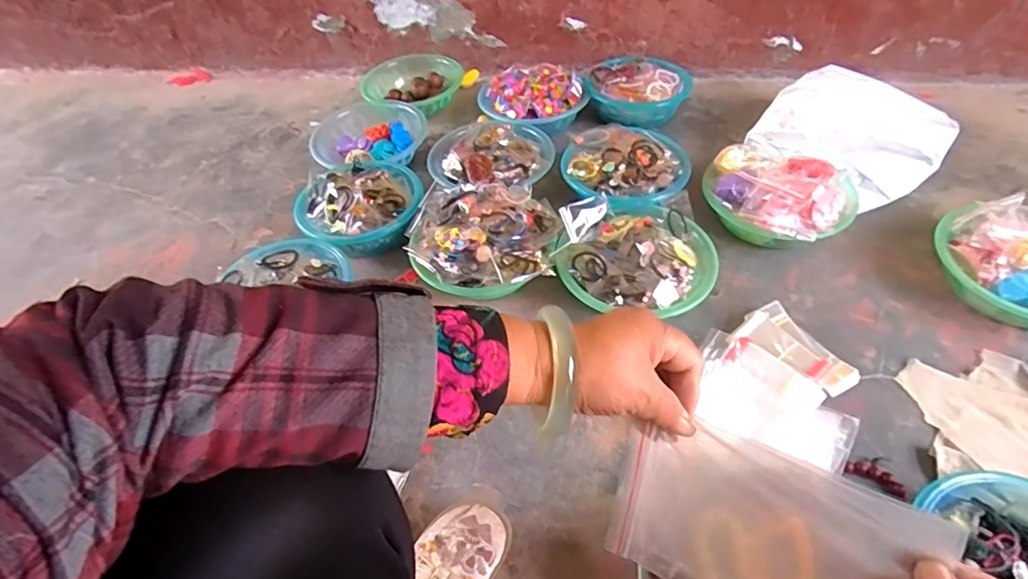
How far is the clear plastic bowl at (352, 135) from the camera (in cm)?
114.5
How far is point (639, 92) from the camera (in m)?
1.137
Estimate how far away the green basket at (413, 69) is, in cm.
128.0
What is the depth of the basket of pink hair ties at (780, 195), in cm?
91.2
